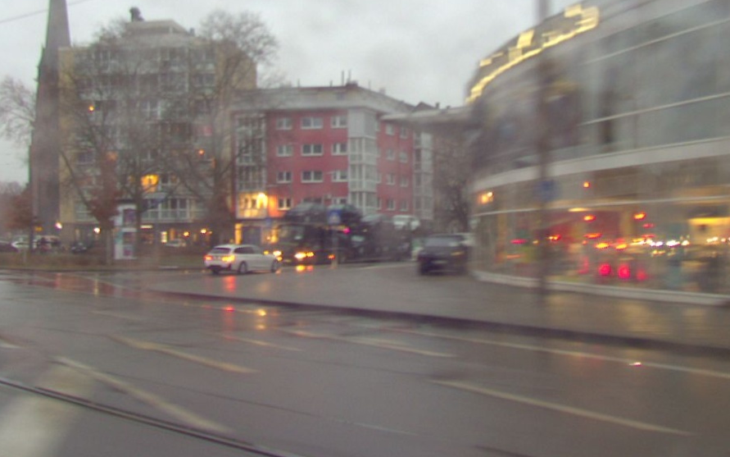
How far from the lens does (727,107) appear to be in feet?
54.2

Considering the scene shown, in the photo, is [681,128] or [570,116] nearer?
[681,128]

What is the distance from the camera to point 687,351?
11820 millimetres

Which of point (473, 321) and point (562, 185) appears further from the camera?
point (562, 185)

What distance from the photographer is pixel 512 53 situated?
24.1 m

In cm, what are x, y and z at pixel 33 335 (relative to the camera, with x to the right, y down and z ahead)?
(-549, 171, 1329)

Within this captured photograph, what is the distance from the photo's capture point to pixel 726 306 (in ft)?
53.8

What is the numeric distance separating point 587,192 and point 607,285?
227cm

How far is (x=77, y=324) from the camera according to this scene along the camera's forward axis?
15.4m

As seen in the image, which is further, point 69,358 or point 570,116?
point 570,116

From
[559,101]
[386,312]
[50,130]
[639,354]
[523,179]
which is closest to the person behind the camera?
[639,354]

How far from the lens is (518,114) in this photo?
24.2m

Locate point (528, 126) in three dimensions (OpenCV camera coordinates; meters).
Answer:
(4.60, -2.80, 23.43)

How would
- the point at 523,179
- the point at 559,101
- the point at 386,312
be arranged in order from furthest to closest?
the point at 523,179 > the point at 559,101 > the point at 386,312

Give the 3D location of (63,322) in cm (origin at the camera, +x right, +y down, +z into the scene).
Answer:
(-581, 176, 1545)

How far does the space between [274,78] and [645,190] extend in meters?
45.1

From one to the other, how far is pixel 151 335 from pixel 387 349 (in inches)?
163

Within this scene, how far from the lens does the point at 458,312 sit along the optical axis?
55.6 ft

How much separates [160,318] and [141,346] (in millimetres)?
5205

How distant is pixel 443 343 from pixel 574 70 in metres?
10.7

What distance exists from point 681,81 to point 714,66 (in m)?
4.60

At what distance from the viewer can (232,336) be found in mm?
13301

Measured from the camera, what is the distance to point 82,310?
62.1ft
